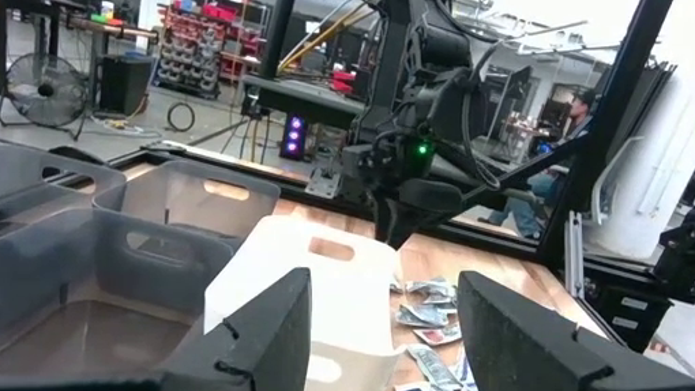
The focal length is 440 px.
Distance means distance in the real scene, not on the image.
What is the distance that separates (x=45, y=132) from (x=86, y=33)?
1.056 metres

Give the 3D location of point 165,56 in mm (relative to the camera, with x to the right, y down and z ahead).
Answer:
(-1779, -1356, 4346)

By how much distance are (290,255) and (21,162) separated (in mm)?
339

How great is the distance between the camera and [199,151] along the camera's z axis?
0.848m

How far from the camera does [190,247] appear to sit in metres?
0.405

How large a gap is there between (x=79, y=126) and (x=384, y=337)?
3.900m

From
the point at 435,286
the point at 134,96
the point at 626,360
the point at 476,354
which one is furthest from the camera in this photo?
the point at 134,96

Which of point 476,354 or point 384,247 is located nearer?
point 476,354

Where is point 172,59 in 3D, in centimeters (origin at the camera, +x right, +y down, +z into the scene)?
(-171.5, -133.1, 435.4)

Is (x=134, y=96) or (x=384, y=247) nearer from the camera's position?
(x=384, y=247)

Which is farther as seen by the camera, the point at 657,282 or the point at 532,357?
the point at 657,282

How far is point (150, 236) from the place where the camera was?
0.403 meters

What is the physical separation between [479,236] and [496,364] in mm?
739

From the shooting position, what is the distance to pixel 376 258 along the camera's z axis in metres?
0.458

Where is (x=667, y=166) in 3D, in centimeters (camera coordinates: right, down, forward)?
(249.3, -22.2, 341.2)

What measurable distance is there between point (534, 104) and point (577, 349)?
4.438 metres

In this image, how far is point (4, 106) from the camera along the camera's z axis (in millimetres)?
3564

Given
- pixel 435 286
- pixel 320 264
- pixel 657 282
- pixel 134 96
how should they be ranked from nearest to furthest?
1. pixel 320 264
2. pixel 435 286
3. pixel 657 282
4. pixel 134 96

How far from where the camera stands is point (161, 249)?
0.412 metres

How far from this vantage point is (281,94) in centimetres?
117.8

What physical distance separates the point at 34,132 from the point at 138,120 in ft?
2.458

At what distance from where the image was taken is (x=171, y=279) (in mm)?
411

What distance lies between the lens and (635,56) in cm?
69.4
